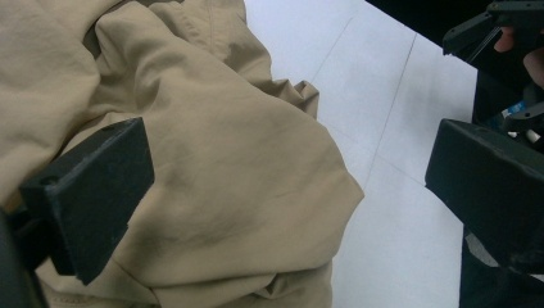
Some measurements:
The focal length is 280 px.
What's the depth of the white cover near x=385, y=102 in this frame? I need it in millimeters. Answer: Around 319 millimeters.
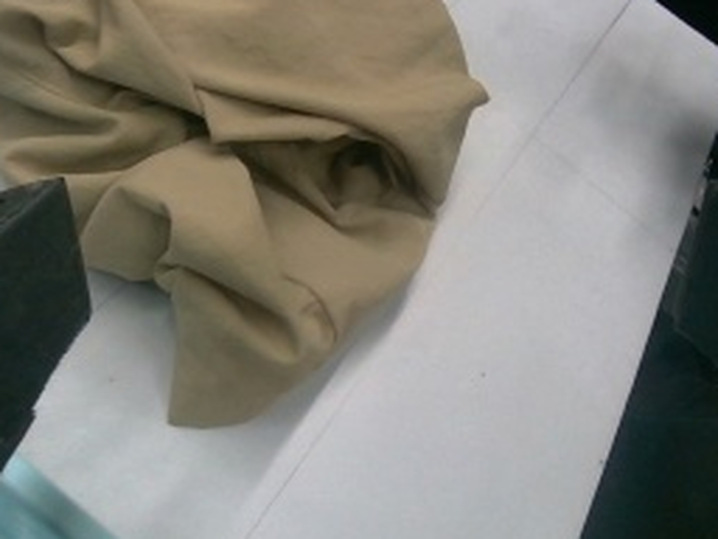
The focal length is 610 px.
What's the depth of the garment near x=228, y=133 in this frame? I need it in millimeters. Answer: Around 193 millimeters.
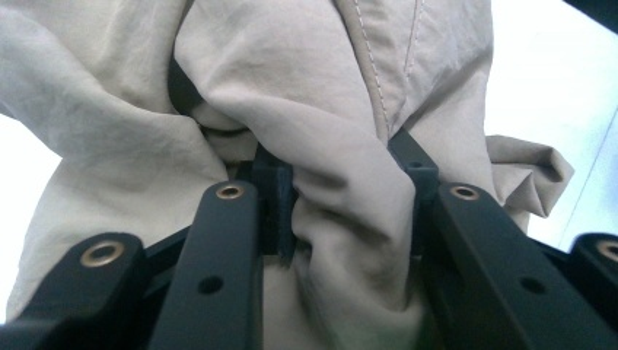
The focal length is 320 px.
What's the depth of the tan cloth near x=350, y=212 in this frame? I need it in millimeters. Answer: Around 80 millimeters.
